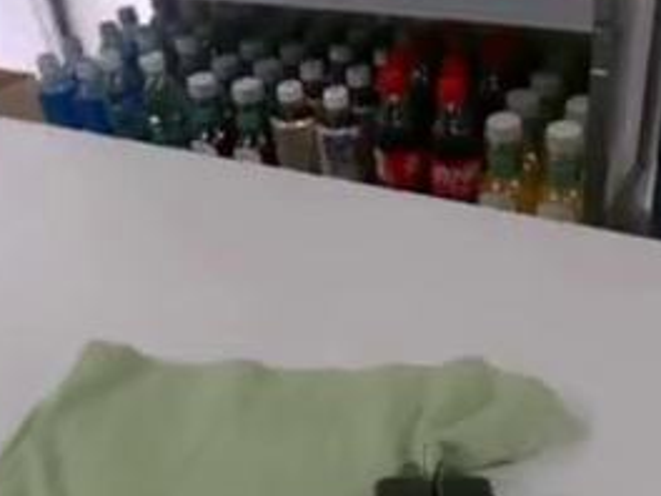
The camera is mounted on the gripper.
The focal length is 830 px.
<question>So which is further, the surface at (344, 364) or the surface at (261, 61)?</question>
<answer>The surface at (261, 61).</answer>
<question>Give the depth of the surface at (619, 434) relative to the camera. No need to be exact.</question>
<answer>About 229 mm.</answer>
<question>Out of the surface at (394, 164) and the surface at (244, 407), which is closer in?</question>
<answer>The surface at (244, 407).</answer>
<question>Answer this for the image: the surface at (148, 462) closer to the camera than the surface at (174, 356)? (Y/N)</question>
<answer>Y.</answer>
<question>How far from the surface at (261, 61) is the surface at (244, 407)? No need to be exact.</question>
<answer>About 926 mm.</answer>
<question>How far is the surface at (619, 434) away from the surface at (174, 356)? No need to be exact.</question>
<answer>About 150 mm.</answer>
